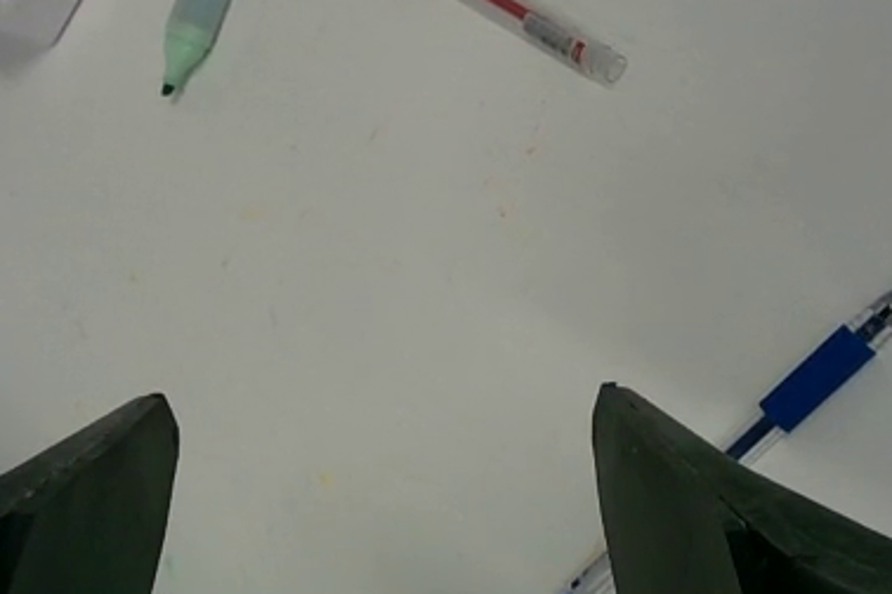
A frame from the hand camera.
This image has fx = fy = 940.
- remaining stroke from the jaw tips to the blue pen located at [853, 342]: 0.053 m
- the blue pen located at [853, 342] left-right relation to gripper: right
